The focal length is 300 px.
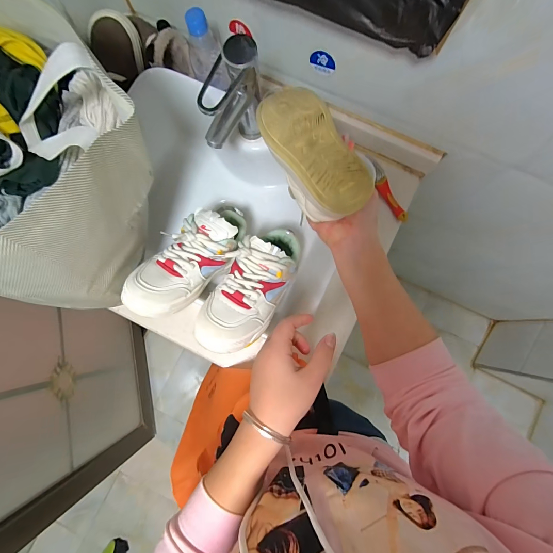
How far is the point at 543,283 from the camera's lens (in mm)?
779

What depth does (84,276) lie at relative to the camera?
377mm

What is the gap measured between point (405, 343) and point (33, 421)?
1.221 meters

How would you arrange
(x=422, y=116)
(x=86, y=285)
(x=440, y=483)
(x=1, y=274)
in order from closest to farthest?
(x=440, y=483)
(x=1, y=274)
(x=86, y=285)
(x=422, y=116)

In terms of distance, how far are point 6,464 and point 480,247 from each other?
151.2cm

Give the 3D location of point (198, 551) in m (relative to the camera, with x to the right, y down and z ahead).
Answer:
(-0.072, 0.256, 0.270)

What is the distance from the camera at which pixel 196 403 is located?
0.677 meters

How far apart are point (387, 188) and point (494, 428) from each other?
1.633ft

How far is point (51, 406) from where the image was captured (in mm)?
1044

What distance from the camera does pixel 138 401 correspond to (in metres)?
1.257

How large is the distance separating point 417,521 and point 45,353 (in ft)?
4.272

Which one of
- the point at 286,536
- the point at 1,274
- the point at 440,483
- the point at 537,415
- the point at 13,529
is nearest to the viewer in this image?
the point at 286,536

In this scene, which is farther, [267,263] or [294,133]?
[267,263]

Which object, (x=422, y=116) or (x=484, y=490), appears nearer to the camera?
(x=484, y=490)

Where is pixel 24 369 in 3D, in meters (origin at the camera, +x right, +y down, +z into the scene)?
(-0.877, 0.325, 1.018)

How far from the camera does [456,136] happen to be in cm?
58.2

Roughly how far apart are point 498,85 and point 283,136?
354mm

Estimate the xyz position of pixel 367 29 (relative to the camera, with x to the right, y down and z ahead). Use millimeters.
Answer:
(124, -338, 426)

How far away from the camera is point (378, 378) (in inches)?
15.29

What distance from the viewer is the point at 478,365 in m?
1.242

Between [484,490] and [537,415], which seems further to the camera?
[537,415]

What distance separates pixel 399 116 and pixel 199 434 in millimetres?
728

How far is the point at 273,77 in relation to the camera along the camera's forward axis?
0.639 meters
